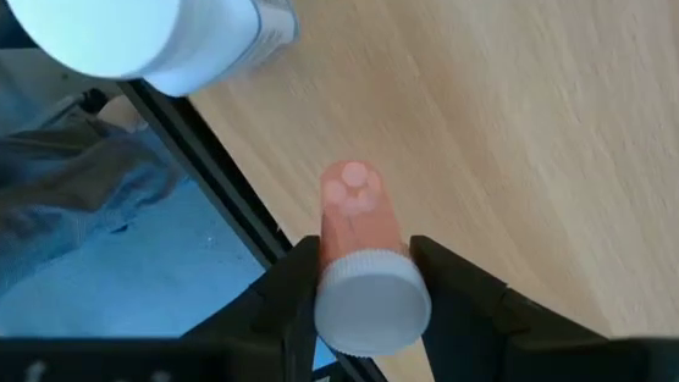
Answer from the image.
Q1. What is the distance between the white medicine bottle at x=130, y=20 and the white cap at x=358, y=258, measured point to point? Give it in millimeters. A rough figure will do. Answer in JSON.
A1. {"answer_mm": 65}

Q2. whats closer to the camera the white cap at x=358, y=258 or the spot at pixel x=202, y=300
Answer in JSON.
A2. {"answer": "white cap at x=358, y=258"}

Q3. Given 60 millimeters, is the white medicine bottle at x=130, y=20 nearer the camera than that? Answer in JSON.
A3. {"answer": false}

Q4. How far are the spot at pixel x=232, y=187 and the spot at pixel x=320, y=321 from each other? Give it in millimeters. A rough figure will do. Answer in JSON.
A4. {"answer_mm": 148}

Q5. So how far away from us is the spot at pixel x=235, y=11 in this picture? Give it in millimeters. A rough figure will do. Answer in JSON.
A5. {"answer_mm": 94}

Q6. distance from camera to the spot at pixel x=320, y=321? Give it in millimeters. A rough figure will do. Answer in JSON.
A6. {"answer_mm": 83}

